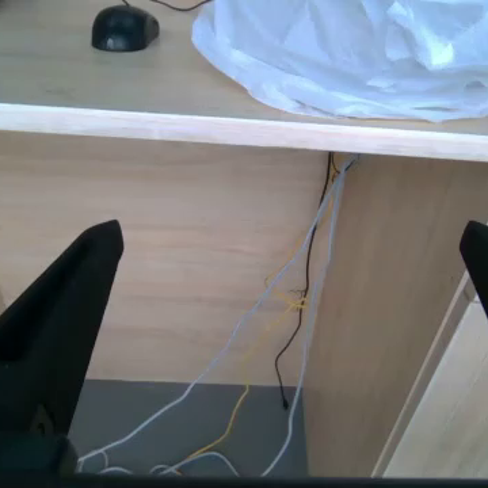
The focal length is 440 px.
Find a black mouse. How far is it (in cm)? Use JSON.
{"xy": [125, 29], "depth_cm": 40.9}
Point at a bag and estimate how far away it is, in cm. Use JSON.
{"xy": [433, 60], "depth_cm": 24.2}
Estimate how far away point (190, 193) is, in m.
0.861
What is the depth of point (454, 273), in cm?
41.5
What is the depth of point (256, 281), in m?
0.998
